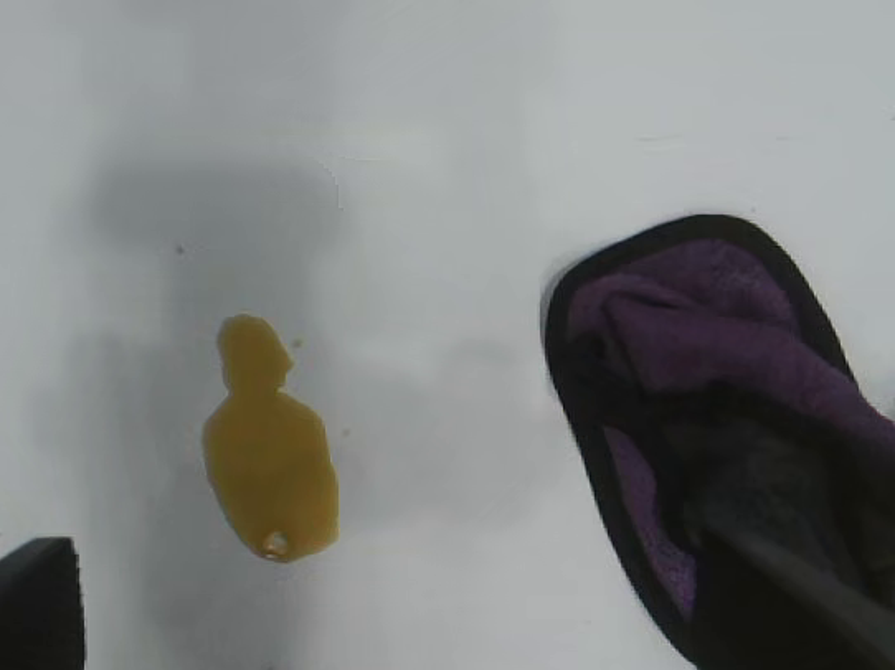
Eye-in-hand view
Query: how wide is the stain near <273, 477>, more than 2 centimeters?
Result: yes
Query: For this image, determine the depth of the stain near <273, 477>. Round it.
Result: 29 centimeters
